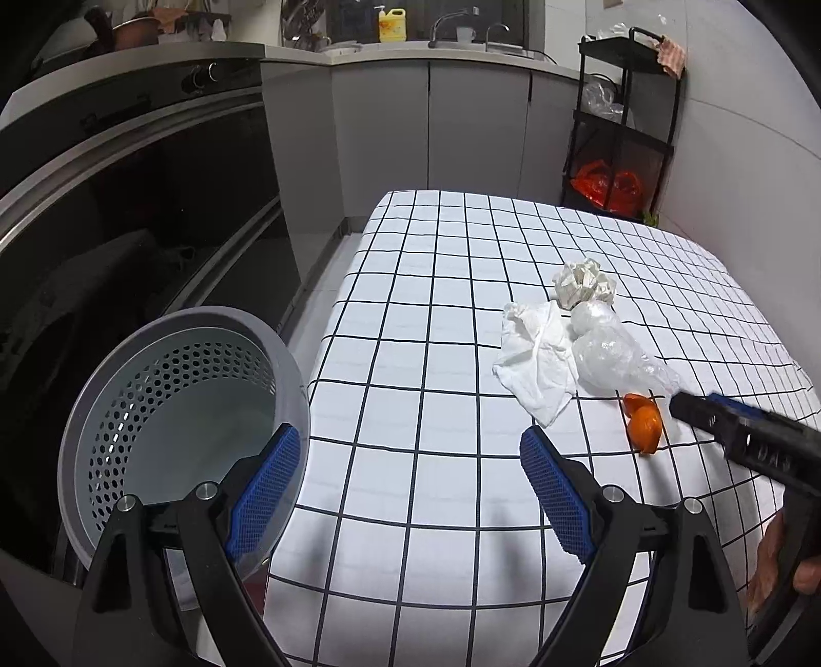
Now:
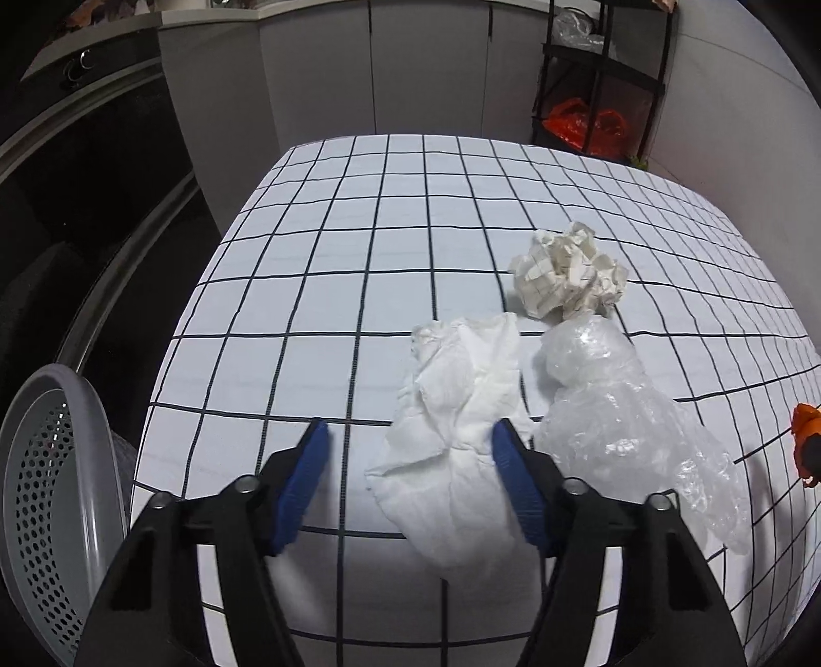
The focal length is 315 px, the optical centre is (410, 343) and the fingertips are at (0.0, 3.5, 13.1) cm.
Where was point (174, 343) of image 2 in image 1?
[341, 304]
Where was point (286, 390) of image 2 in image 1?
[436, 329]
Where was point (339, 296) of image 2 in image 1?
[457, 289]
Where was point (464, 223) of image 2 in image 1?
[523, 258]
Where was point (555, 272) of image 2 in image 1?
[576, 282]
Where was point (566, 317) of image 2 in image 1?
[582, 302]
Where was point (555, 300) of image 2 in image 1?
[577, 297]
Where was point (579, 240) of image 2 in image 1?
[589, 266]
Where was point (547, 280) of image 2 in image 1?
[572, 286]
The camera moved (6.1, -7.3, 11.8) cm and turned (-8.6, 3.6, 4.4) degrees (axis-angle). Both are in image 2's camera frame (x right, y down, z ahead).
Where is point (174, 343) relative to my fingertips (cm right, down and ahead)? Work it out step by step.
Match in image 1: (341, 304)
Lens distortion: too large to triangulate
Depth ≈ 15.5 cm
Right of the camera ≈ -14.6 cm
Down from the camera ≈ 0.0 cm
Offset = (right, down, depth) − fingertips = (-14.6, 0.0, 15.5) − (0.0, 3.5, 13.1) = (-14.6, -3.5, 2.4) cm
Between the fingers? no
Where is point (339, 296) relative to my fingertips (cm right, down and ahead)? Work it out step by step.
Match in image 1: (457, 289)
Lens distortion: small
Without the rotation = (457, 289) rotated by (8.6, -3.6, -4.4) degrees = (432, 236)
Disparity in x = 432 − 339 = 93 px
Pixels from centre = 432 − 410 = 22 px
Depth = (focal length × move right − pixels from centre × move ahead) ÷ disparity = (315 × 6.1 − 22 × 11.8) ÷ 93 = (1921.5 − 259.6) ÷ 93 = 1661.9 ÷ 93 = 17.9 cm
Right of the camera = (x − centre x) × depth ÷ focal length = (339 − 410) × 17.9 ÷ 315 = -4.0 cm
Down from the camera = (y − centre y) × depth ÷ focal length = (296 − 343) × 17.9 ÷ 315 = -2.7 cm
Offset = (right, down, depth) − fingertips = (-4.0, -2.7, 17.9) − (0.0, 3.5, 13.1) = (-4.0, -6.2, 4.8) cm
Between the fingers? no
